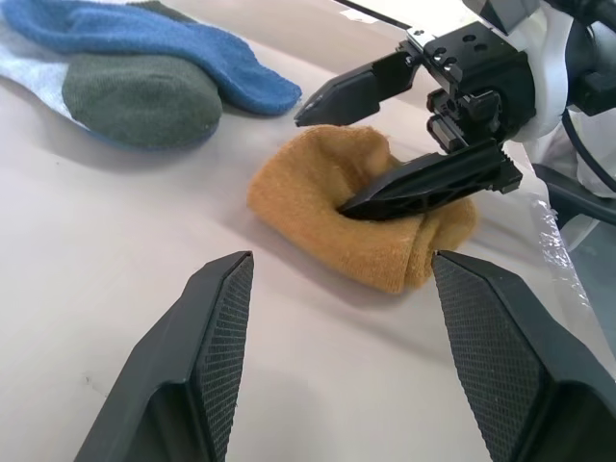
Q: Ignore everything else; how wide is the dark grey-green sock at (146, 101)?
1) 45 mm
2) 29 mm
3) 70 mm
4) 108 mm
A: 3
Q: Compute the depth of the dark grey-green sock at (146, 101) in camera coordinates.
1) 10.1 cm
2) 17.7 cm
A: 2
